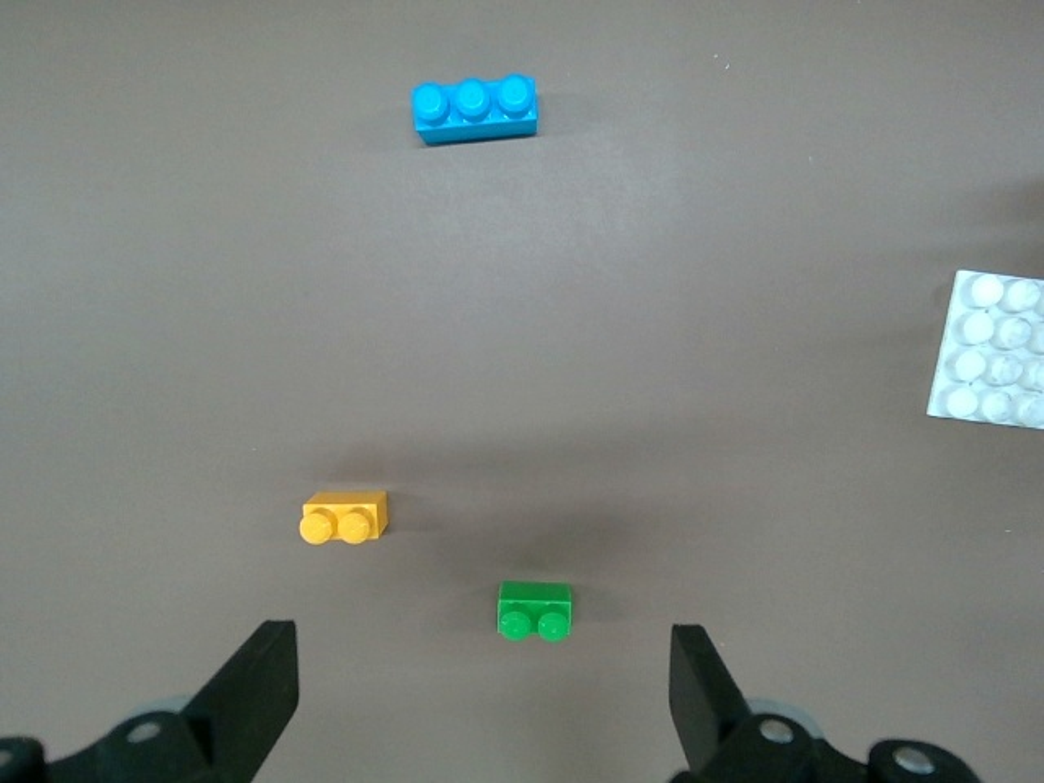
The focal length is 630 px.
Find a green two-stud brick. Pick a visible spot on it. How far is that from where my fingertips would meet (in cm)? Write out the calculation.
Where the fingertips would meet: pixel (487, 637), depth ≈ 16.4 cm
Green two-stud brick: pixel (535, 610), depth ≈ 53.5 cm
Forward = object depth - fingertip depth = 53.5 - 16.4 = 37.1 cm
Right of the fingertips ≈ 1.8 cm
Down from the fingertips ≈ 11.7 cm
Total distance = sqrt(forward^2 + right^2 + down^2) = sqrt(37.1^2 + 1.8^2 + 11.7^2) = 38.9 cm
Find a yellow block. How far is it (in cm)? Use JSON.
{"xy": [346, 517], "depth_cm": 51.6}
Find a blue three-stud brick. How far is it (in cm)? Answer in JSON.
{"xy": [473, 111], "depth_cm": 47.1}
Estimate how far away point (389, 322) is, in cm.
54.1
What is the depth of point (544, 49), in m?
0.509
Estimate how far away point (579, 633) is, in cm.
58.3
